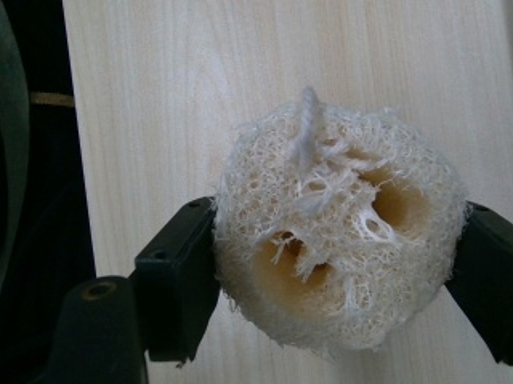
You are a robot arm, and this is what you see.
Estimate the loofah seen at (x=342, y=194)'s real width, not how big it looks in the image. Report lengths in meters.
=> 0.053 m
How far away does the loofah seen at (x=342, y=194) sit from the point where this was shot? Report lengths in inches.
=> 2.7 in
